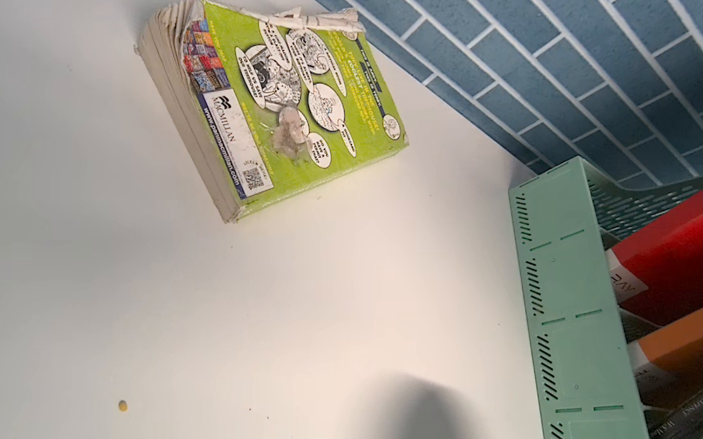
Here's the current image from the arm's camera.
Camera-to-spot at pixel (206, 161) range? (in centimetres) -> 25.9
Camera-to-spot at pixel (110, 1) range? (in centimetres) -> 27.6
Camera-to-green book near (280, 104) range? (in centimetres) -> 28.8
